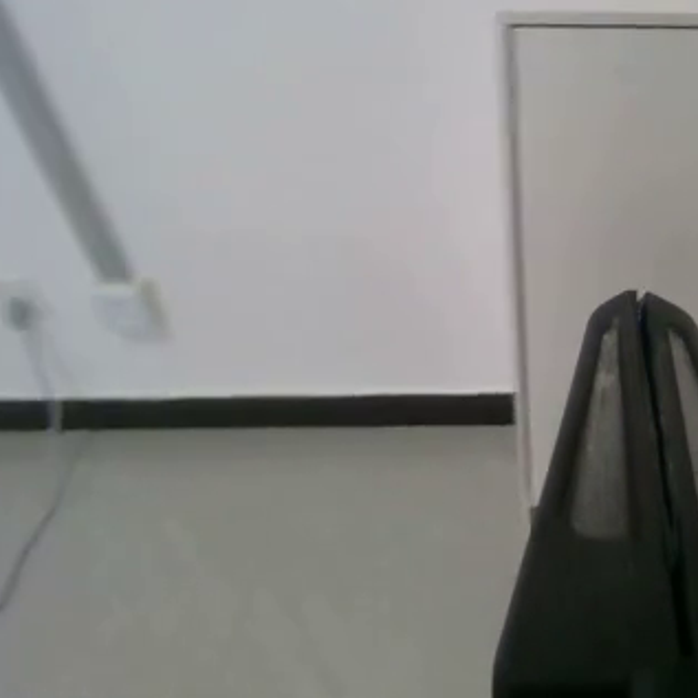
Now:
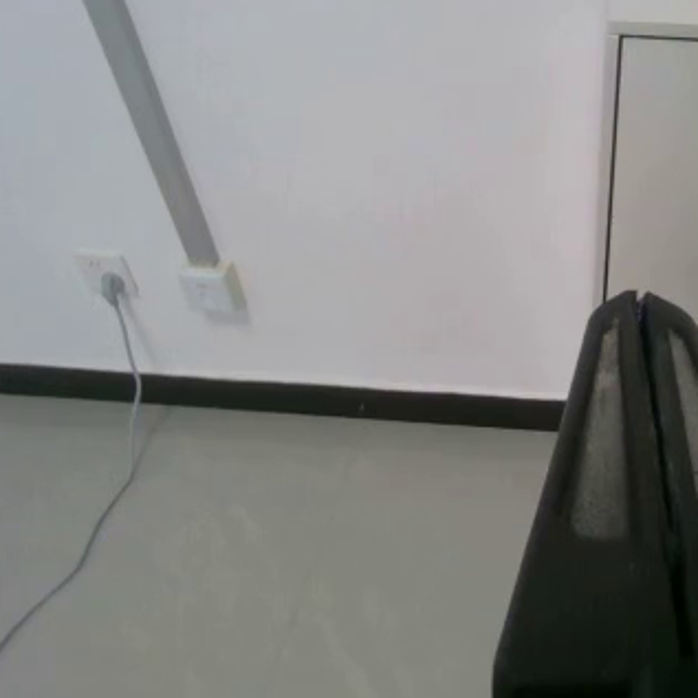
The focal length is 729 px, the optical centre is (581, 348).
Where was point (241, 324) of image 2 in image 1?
[159, 340]
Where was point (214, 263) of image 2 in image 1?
[127, 279]
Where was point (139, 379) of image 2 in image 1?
[57, 406]
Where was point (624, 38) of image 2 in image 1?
[514, 28]
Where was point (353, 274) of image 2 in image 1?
[273, 281]
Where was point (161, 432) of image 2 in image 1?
[84, 458]
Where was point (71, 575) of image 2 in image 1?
out of view
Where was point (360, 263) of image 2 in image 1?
[278, 269]
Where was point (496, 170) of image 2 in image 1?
[409, 168]
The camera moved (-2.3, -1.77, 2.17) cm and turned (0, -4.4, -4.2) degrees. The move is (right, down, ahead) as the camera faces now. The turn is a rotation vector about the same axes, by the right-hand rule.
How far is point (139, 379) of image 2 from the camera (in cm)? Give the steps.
In image 1: (57, 406)
Lens distortion: small
Without the rotation = (57, 406) rotated by (0, 4.4, 4.2) degrees = (135, 368)
Parallax in y = 368 − 379 = -11 px
Pixels from centre = 368 − 348 = 20 px
Depth = (focal length × move down − pixels from centre × move ahead) / parallax = (729 × (-1.77) − 20 × 2.17) / (-11) = (-1290.33 − 43.4) / (-11) = -1333.73 / (-11) = 121.2 cm
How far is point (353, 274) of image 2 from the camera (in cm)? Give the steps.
In image 1: (273, 281)
Lens distortion: small
Without the rotation = (273, 281) rotated by (0, 4.4, 4.2) degrees = (342, 263)
Parallax in x = 342 − 353 = -11 px
Pixels from centre = 342 − 581 = -239 px
Depth = (focal length × move right − pixels from centre × move ahead) / parallax = (729 × (-2.3) − (-239) × 2.17) / (-11) = (-1676.7 − (-518.63)) / (-11) = -1158.07 / (-11) = 105.3 cm
